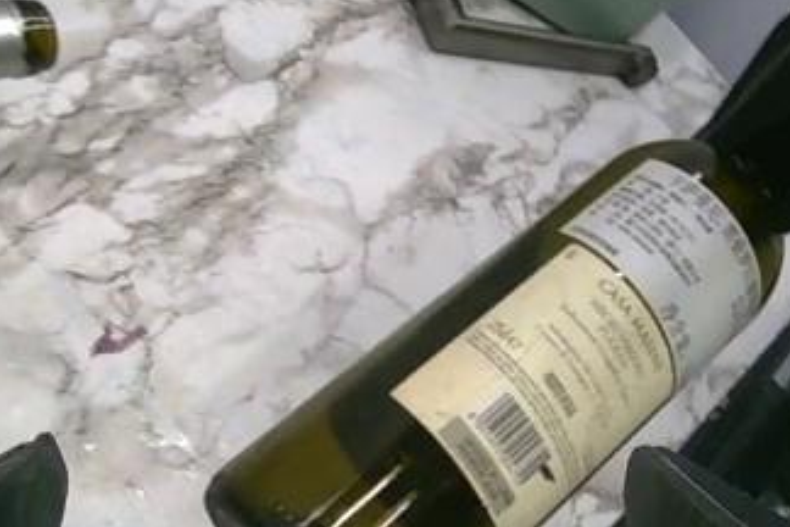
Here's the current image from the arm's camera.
Q1. On screen, is the labelled bottle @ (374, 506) positioned down or up compared with the white label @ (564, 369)?
[a] down
[b] up
A1. [a]

Q2. Which way across the photo must the labelled bottle be dragged so that it reaches the white label? Select right or left.
[a] right
[b] left
A2. [a]

Q3. Can you tell me if the white label is too wide for a gripper that opens to 4 inches?
[a] No
[b] Yes
A3. [a]

